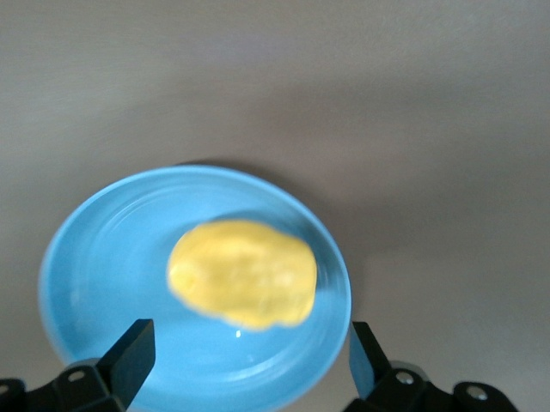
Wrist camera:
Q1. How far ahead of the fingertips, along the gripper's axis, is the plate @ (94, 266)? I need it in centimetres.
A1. Around 5.9 centimetres forward.

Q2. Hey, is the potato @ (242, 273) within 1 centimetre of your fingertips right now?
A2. No

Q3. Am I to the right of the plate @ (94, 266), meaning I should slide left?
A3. Yes

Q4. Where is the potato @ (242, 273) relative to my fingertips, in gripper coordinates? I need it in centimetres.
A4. Move the gripper 0.8 centimetres left, 2.1 centimetres up and 2.2 centimetres forward.

